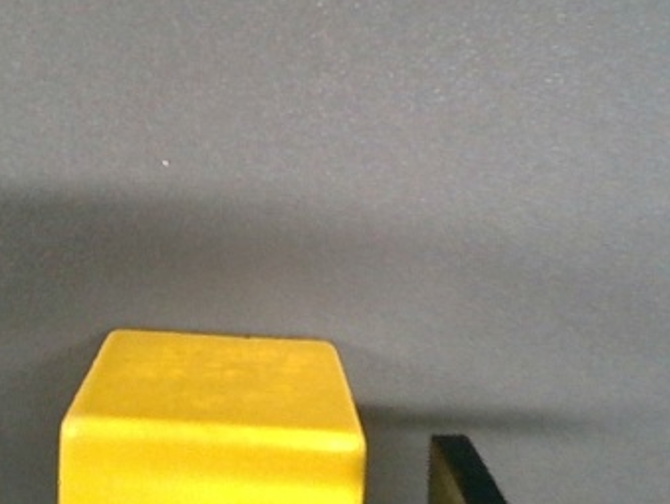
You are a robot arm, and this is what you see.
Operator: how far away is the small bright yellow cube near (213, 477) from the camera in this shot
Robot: 12.1 centimeters
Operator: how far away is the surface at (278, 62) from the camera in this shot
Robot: 16.0 centimeters
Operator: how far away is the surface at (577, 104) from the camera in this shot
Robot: 17.1 centimeters
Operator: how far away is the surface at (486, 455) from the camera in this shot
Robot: 18.3 centimeters
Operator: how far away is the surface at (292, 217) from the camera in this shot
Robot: 16.7 centimeters
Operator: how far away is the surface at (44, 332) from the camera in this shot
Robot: 16.4 centimeters
